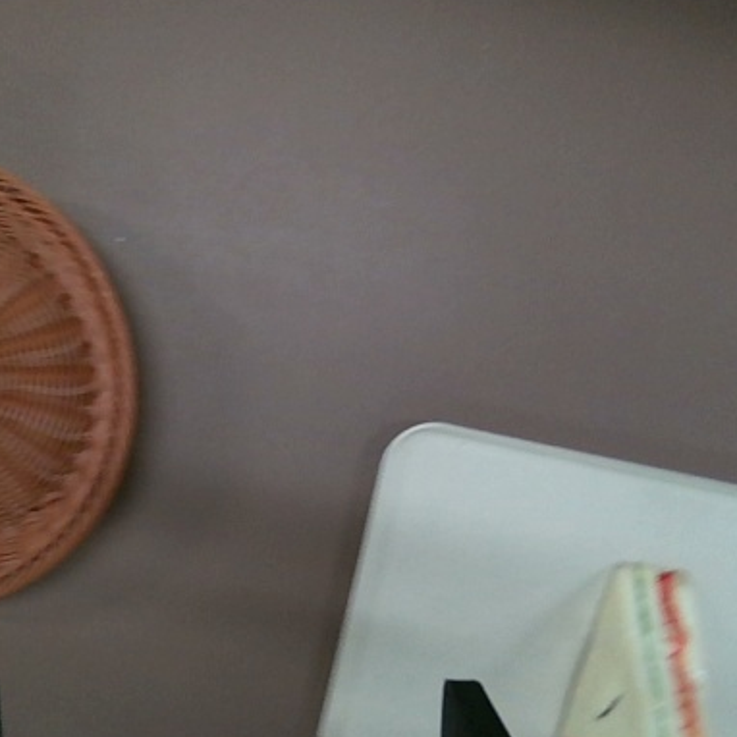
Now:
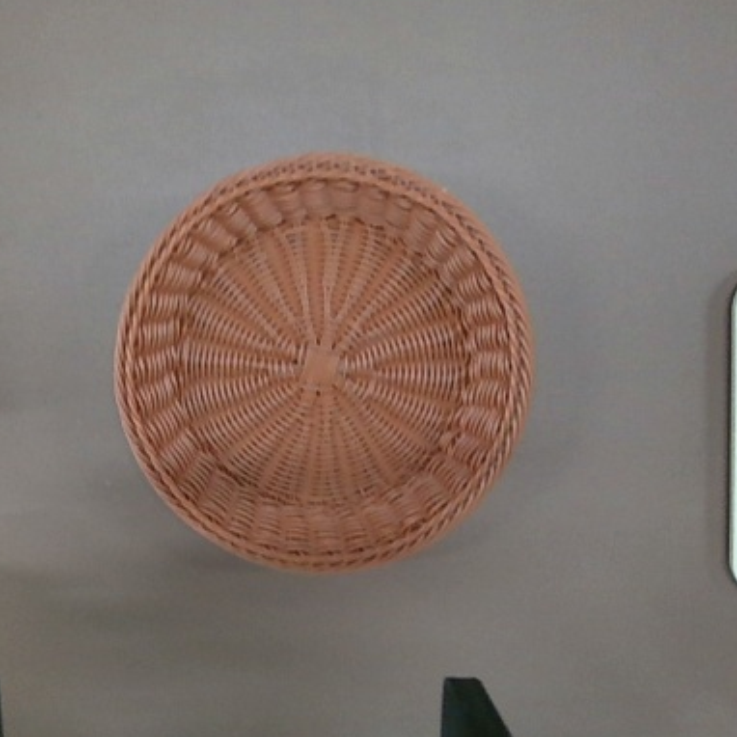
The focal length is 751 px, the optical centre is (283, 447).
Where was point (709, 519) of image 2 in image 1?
[313, 674]
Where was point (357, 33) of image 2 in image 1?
[72, 52]
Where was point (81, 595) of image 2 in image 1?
out of view
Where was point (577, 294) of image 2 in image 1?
[231, 392]
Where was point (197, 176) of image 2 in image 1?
out of view
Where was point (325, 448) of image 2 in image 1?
out of view
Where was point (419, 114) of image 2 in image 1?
[114, 154]
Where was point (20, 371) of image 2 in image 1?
out of view
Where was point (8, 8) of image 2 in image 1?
out of view
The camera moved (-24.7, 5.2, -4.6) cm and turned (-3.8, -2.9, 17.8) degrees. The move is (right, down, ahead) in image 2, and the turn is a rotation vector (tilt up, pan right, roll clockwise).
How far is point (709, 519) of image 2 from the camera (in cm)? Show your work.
Match in image 1: (313, 674)
Lens distortion: small
Corrected for the turn = (313, 674) rotated by (3.8, 2.9, -17.8) degrees = (409, 597)
Shift in x = 409 - 709 = -300 px
Pixels from centre = 409 - 283 = 126 px
Depth = (focal length * move right - pixels from centre * move ahead) / shift = (751 * (-24.7) - 126 * (-4.6)) / (-300) = (-18549.7 - (-579.6)) / (-300) = -17970.1 / (-300) = 59.9 cm
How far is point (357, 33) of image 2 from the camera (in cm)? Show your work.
Match in image 1: (72, 52)
Lens distortion: small
Corrected for the turn = (72, 52) rotated by (3.8, 2.9, -17.8) degrees = (-14, 75)
Shift in x = -14 - 357 = -371 px
Pixels from centre = -14 - 283 = -297 px
Depth = (focal length * move right - pixels from centre * move ahead) / shift = (751 * (-24.7) - (-297) * (-4.6)) / (-371) = (-18549.7 - 1366.2) / (-371) = -19915.9 / (-371) = 53.7 cm
